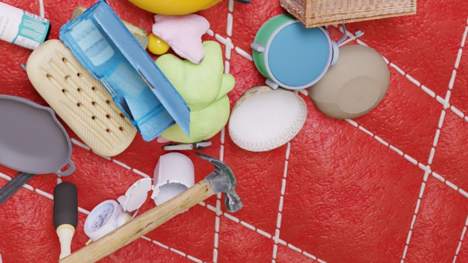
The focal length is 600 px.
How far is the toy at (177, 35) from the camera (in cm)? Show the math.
Edges: (152, 29), (209, 29)
Real span ≈ 9.2 cm
Span in the image = 209 - 152 = 57 px
Depth = focal length * real span / span in the image = 600 * 9.2 / 57 = 96.8 cm
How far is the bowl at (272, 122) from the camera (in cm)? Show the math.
Edges: (229, 118), (306, 118)
Real span ≈ 13.9 cm
Span in the image = 306 - 229 = 77 px
Depth = focal length * real span / span in the image = 600 * 13.9 / 77 = 108.3 cm
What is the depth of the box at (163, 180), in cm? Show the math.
Edges: (120, 205), (192, 161)
Real span ≈ 15.2 cm
Span in the image = sqrt((192 - 120)^2 + (205 - 161)^2) = 84 px
Depth = focal length * real span / span in the image = 600 * 15.2 / 84 = 108.6 cm
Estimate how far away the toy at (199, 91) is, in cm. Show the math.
Edges: (205, 40), (205, 140)
Real span ≈ 17.0 cm
Span in the image = 140 - 40 = 100 px
Depth = focal length * real span / span in the image = 600 * 17.0 / 100 = 102.0 cm
